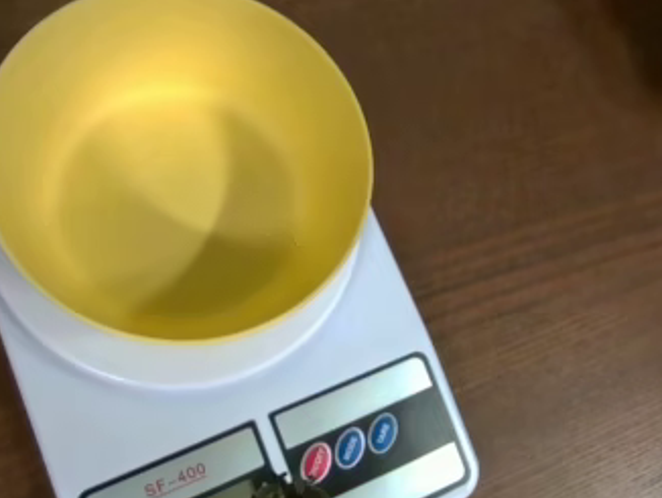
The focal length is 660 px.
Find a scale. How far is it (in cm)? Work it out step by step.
Location: (313, 401)
Edges: (36, 435), (408, 295)
Span in the image = √((408 - 36)² + (435 - 295)²) = 397 px
Real span ≈ 15.1 cm
Depth = focal length · real span / span in the image = 660 · 15.1 / 397 = 25.1 cm
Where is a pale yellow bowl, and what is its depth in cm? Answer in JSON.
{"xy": [173, 153], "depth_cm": 24.6}
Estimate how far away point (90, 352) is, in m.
0.228
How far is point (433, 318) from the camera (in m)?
0.296
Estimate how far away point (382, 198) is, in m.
0.306
